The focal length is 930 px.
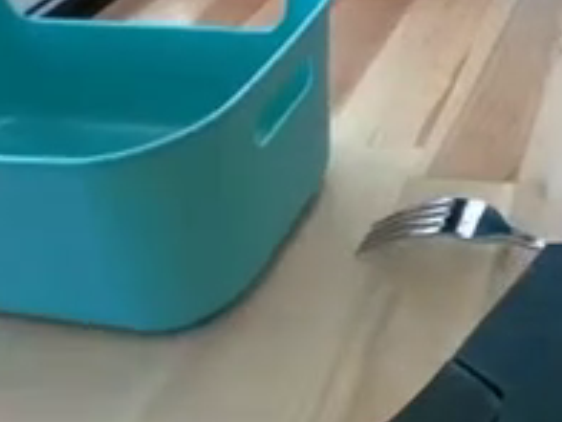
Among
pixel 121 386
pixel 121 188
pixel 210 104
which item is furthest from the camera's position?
pixel 210 104

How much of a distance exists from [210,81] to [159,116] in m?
0.034

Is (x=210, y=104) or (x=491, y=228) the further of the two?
(x=210, y=104)

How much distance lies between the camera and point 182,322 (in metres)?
0.320

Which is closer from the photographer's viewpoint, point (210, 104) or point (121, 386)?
point (121, 386)

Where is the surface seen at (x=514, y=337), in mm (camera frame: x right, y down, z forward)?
(19, 11, 77)

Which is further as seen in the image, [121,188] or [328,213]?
[328,213]

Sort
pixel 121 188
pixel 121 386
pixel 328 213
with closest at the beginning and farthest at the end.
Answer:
pixel 121 188 < pixel 121 386 < pixel 328 213

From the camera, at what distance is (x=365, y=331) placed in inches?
12.12

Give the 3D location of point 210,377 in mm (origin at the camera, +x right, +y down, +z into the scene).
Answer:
(-20, 51, 307)

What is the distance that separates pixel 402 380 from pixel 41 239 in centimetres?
11.5

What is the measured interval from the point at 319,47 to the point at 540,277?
26.0cm

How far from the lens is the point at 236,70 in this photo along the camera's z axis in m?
0.401

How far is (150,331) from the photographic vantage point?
1.059 feet

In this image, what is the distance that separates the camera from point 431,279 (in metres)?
0.322

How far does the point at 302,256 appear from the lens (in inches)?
13.64

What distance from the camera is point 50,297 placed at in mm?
325

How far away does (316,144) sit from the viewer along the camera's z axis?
1.179 feet

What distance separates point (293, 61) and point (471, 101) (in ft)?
0.417

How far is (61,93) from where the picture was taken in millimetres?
449

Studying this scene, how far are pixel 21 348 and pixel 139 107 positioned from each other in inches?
5.25

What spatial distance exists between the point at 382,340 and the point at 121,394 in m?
0.081

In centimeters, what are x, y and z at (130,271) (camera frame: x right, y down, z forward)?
(-4.3, 1.7, 30.1)
